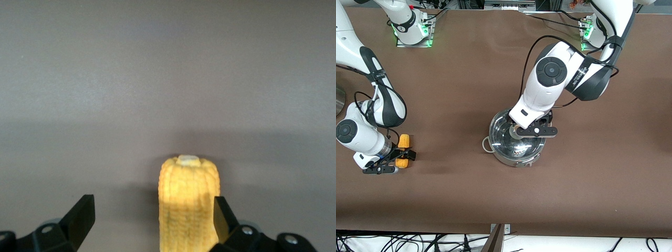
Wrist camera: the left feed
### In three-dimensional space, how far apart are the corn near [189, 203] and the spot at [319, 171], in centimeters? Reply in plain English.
The vector from the corn near [189, 203] to the spot at [319, 171] has a length of 13.1 cm.

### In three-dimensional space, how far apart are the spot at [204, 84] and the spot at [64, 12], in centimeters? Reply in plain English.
The vector from the spot at [204, 84] to the spot at [64, 12] has a length of 15.3 cm.

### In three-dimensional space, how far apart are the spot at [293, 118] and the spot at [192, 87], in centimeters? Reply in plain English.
The vector from the spot at [293, 118] to the spot at [192, 87] has a length of 9.8 cm.

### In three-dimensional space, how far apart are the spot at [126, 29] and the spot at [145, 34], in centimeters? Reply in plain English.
The vector from the spot at [126, 29] to the spot at [145, 34] has a length of 1.9 cm.

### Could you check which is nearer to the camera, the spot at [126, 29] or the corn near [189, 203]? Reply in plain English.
Of the spot at [126, 29] and the corn near [189, 203], the lower depth value goes to the corn near [189, 203].

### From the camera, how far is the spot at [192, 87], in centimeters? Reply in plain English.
The distance from the camera to the spot at [192, 87] is 19.2 cm.

